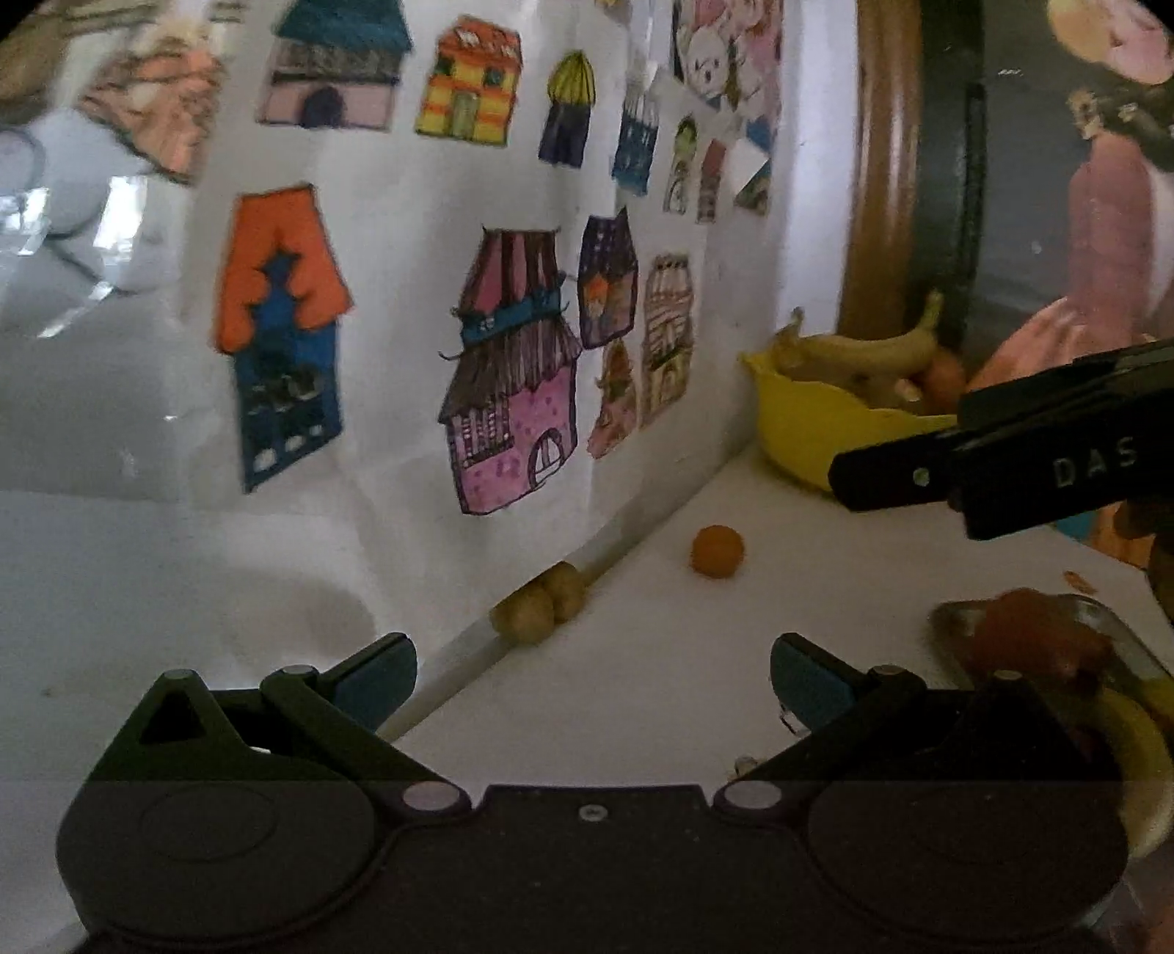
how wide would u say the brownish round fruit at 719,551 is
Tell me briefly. I'd say 33 mm.
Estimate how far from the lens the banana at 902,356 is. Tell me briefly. Close to 400 mm.
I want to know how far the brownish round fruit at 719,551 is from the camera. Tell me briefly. 329 mm from the camera.
